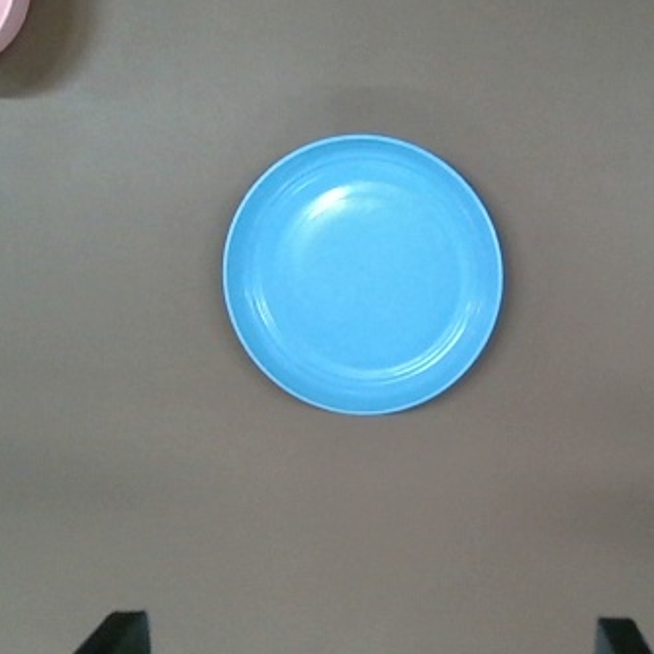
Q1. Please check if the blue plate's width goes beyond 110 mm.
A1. yes

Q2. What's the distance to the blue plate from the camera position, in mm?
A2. 550

